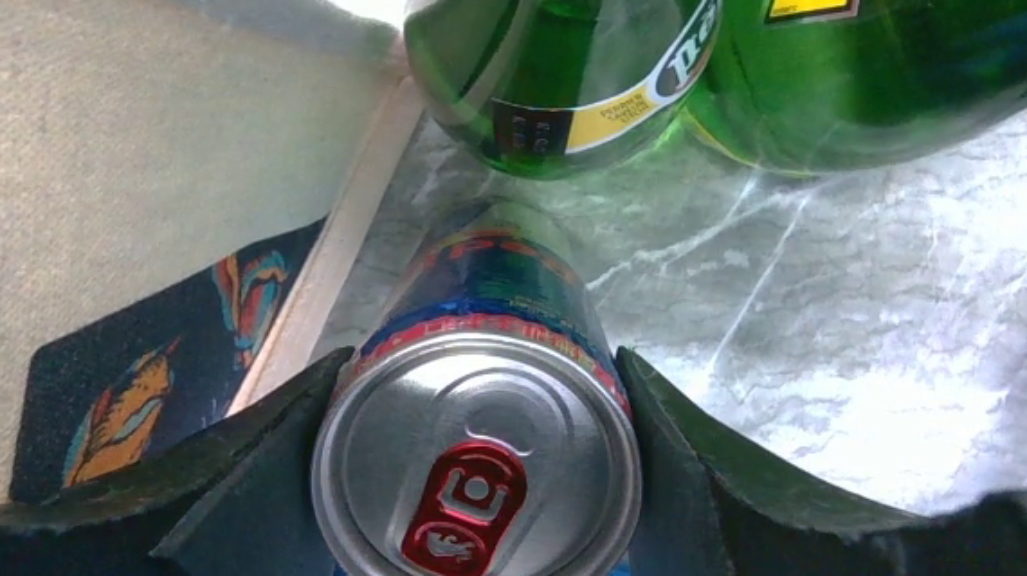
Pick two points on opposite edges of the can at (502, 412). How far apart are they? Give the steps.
Physical size ~ 5.0 cm
Edge pixels: (311, 481), (615, 372)
Size in the image = sqrt((615 - 311)**2 + (481 - 372)**2) = 323 px
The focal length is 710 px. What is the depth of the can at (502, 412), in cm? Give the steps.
Depth = focal length * physical size / size in the image = 710 * 5.0 / 323 = 11.0 cm
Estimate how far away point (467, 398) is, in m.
0.107
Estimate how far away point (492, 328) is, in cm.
10.7
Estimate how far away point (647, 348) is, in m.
0.245
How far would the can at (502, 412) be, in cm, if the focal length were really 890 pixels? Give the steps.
Depth = focal length * physical size / size in the image = 890 * 5.0 / 323 = 13.8 cm
